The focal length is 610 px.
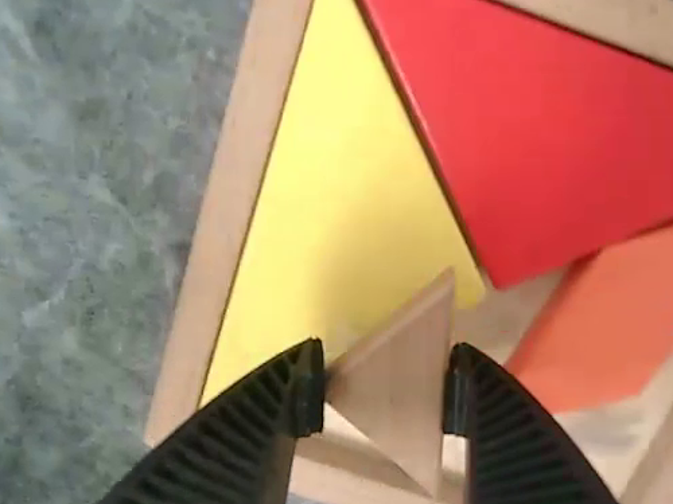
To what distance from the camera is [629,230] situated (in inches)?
4.80

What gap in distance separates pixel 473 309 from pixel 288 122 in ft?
0.190

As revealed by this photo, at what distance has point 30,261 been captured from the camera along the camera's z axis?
0.148m

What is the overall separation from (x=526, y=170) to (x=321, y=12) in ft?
0.168

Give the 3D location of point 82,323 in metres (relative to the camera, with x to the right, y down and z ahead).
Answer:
(-0.060, 0.017, 0.150)

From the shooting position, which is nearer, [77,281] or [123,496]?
[123,496]

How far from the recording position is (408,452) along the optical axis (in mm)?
121

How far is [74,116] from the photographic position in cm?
13.8

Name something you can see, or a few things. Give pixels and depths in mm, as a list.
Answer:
- pale wooden triangle [403, 402]: 118 mm
- yellow triangle [330, 241]: 133 mm
- square wooden tray [228, 213]: 135 mm

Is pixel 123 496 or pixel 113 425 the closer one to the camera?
pixel 123 496

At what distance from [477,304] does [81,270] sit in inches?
3.63

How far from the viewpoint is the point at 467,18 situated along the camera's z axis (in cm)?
11.7

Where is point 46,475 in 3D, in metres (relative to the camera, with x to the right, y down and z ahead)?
(-0.075, 0.058, 0.162)

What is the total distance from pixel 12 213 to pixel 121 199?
26 mm

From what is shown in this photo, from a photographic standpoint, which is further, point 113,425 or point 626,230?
point 113,425

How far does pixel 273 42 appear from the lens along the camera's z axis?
0.405 feet

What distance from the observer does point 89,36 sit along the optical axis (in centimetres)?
13.3

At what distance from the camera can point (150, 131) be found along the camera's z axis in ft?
0.449
